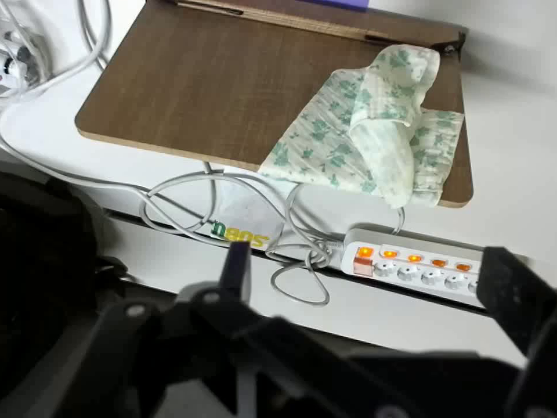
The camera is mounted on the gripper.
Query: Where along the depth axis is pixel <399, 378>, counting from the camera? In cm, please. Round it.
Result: 9
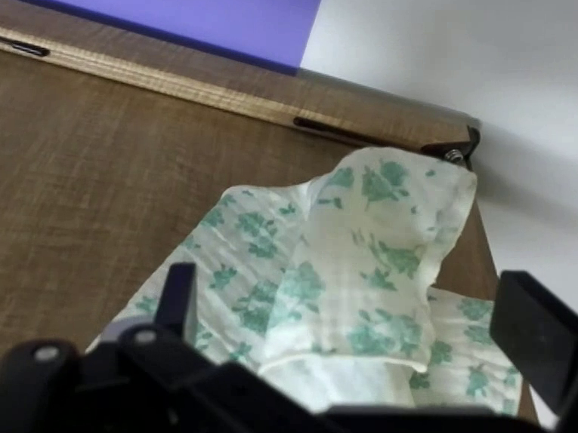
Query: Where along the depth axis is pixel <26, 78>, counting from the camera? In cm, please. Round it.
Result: 32
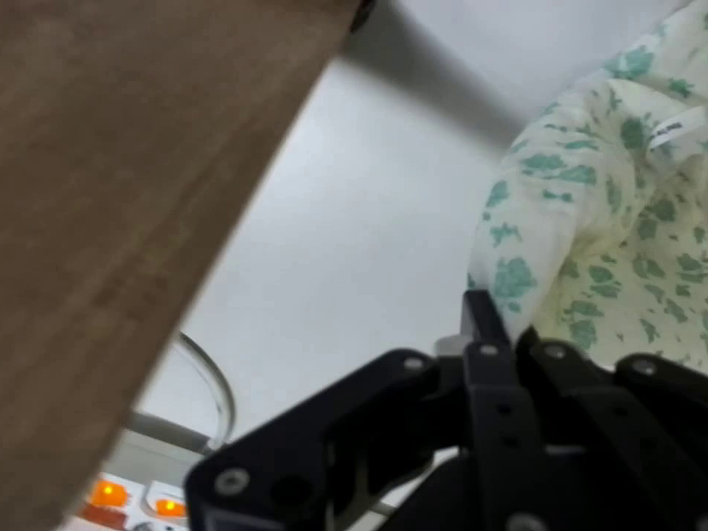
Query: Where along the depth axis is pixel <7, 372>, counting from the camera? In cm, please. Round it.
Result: 9
